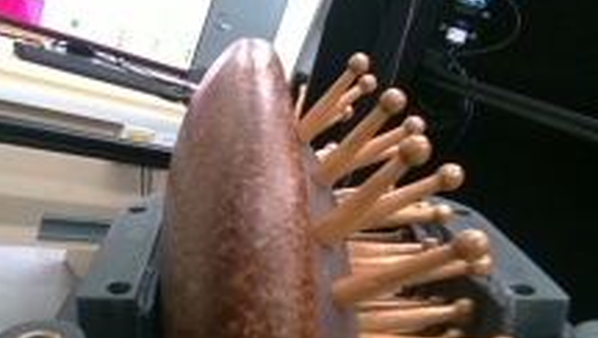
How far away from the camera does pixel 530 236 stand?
1.320 meters

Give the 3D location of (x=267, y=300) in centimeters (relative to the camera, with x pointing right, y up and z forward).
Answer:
(-0.4, -1.5, 6.9)

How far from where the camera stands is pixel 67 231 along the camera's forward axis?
1437 millimetres

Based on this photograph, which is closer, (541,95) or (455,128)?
(541,95)

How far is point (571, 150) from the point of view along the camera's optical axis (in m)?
1.250

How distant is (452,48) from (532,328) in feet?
4.665

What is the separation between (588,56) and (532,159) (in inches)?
8.77

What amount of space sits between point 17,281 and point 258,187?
196.2cm

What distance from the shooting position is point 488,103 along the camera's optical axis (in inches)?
52.48

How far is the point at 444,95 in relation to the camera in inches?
57.70

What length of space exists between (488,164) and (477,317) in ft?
4.496

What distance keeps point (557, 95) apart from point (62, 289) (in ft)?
4.927

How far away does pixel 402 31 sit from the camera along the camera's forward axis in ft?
4.479

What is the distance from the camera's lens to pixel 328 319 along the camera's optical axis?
0.283 ft

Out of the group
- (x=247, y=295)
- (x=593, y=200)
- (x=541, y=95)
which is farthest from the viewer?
(x=541, y=95)

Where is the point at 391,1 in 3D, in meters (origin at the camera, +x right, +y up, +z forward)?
(0.196, 0.362, 1.360)

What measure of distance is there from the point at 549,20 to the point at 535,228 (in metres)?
0.436

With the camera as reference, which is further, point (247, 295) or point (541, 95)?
point (541, 95)

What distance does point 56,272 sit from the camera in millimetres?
1935

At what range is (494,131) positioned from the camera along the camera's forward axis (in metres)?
1.398

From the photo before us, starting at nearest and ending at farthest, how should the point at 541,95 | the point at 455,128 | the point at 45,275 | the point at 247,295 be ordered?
1. the point at 247,295
2. the point at 541,95
3. the point at 455,128
4. the point at 45,275

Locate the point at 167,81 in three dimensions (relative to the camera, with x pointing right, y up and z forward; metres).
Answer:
(-0.378, 0.248, 1.705)

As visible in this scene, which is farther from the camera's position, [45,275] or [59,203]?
[45,275]
